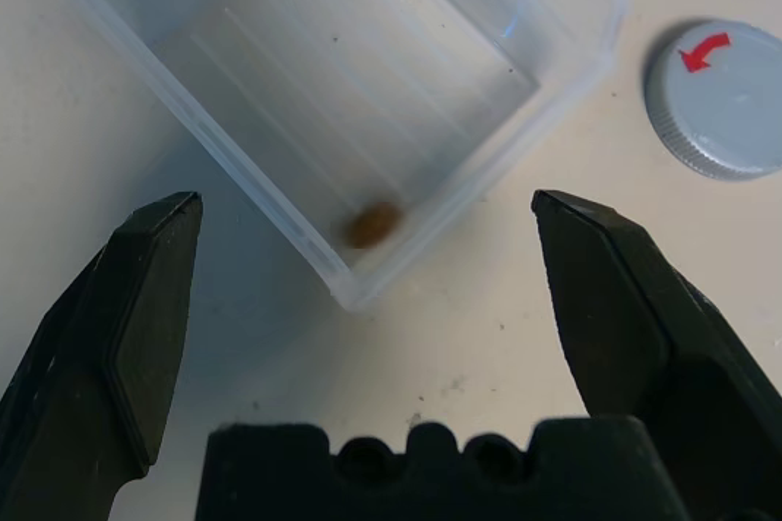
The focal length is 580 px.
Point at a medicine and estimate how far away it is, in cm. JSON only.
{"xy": [373, 224], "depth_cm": 16.6}
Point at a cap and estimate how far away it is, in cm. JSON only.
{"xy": [719, 98], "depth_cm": 17.1}
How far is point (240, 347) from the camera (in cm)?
15.9
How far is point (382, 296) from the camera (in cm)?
16.5
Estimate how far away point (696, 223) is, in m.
0.176
